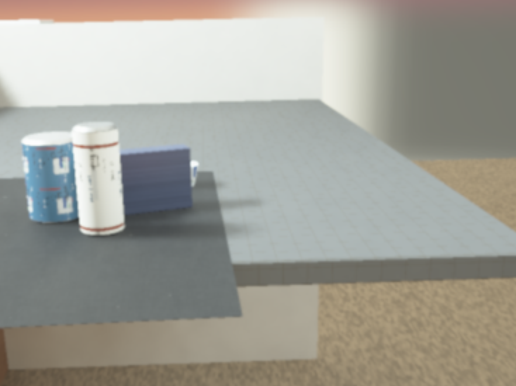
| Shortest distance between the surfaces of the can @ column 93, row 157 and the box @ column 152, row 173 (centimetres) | 3cm |
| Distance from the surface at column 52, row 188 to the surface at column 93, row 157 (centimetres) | 10cm |
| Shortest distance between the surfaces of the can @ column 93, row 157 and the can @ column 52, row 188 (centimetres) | 3cm |
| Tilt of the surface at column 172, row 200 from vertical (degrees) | 0 deg |
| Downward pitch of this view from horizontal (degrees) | 15 deg |
